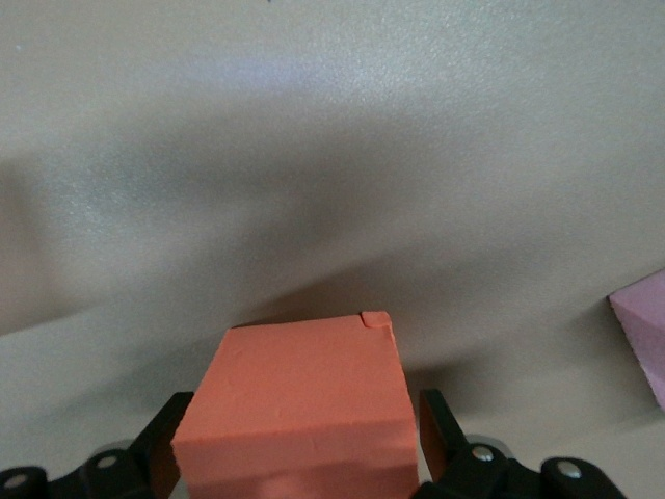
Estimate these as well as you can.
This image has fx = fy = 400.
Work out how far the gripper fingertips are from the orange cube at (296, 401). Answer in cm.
Distance is 6.0 centimetres.
